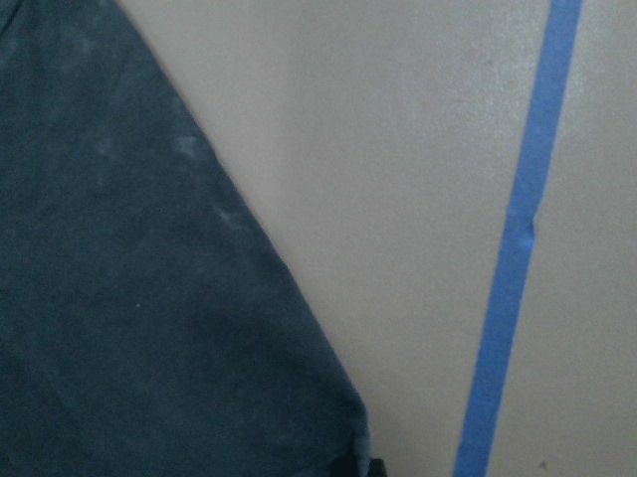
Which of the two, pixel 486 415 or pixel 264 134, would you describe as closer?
pixel 486 415

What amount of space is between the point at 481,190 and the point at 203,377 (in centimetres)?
11.7

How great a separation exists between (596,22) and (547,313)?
102mm

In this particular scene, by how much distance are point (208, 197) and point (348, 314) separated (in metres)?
0.068

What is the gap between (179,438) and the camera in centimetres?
16.1

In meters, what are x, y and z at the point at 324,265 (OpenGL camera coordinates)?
(0.002, -0.010, -0.164)

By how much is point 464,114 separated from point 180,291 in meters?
0.120

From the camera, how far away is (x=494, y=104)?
0.160m

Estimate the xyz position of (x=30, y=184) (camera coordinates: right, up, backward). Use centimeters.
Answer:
(-11.5, 2.1, -18.3)

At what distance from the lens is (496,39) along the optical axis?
16.3 centimetres

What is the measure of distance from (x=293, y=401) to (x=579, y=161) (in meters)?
0.126

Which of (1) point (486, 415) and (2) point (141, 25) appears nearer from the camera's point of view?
(1) point (486, 415)

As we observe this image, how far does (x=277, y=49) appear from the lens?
0.176 m

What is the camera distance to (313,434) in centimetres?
15.5

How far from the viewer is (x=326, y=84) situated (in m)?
0.171

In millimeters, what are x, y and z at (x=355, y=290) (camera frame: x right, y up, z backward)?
(13, -19, -161)

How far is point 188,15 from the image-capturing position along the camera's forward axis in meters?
0.184

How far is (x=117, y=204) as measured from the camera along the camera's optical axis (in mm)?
178

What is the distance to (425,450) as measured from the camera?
0.152 metres

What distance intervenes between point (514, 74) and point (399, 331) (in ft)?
0.322

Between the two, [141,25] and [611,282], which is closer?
[611,282]
